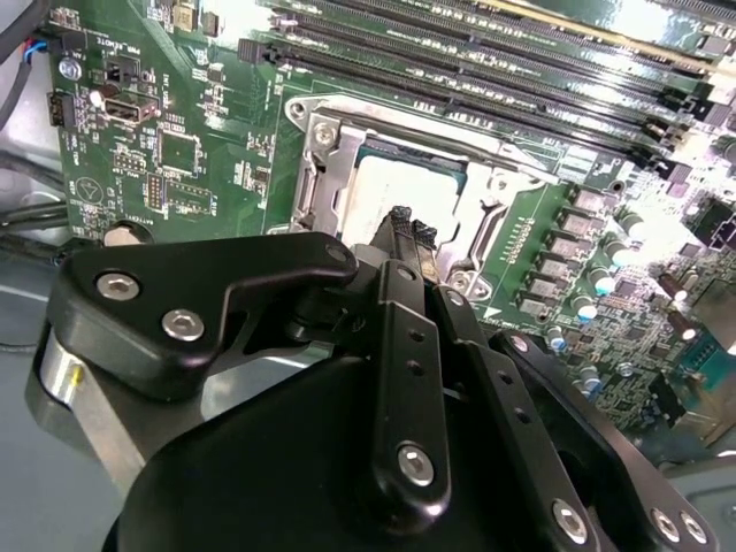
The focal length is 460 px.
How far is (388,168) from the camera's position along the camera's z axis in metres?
0.171

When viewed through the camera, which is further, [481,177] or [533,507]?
[481,177]

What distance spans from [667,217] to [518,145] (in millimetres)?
68

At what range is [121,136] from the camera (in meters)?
0.184

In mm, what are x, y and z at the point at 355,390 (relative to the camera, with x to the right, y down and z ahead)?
(-2, 21, 81)

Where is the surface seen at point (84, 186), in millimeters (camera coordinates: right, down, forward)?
(-123, -38, 198)

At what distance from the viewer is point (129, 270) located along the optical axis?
7.6 centimetres

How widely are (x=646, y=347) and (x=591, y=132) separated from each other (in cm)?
11.1

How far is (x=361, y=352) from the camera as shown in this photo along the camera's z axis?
0.098m

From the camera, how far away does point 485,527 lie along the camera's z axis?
0.066 metres

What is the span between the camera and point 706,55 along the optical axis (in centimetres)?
14.8

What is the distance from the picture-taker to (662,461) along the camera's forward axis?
0.219m

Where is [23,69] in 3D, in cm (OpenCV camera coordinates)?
(-11.2, -6.7, 14.7)

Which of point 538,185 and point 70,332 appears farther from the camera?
point 538,185

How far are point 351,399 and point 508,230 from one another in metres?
0.131

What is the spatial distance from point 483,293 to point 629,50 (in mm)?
106

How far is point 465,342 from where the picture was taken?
0.103m

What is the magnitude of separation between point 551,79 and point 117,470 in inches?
6.47

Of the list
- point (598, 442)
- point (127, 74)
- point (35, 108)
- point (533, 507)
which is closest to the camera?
point (533, 507)

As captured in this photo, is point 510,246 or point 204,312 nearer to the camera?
point 204,312

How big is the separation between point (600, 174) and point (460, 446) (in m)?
0.136

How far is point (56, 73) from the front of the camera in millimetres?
173

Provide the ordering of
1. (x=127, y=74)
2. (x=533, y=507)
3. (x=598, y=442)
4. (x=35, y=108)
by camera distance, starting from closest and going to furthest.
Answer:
(x=533, y=507) → (x=598, y=442) → (x=127, y=74) → (x=35, y=108)
